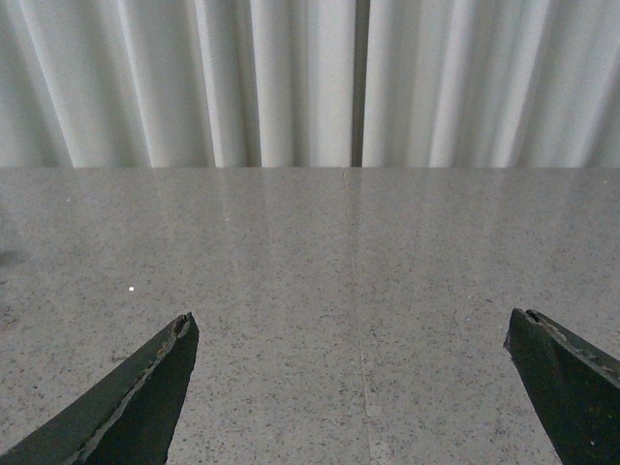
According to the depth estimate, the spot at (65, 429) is 0.062 meters from the camera.
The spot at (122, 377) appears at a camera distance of 0.073 meters.
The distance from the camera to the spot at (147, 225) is 0.487 meters.
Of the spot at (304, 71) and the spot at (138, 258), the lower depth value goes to the spot at (138, 258).
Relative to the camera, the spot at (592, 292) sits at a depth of 0.366 meters.
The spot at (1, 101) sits 0.648 meters from the camera.
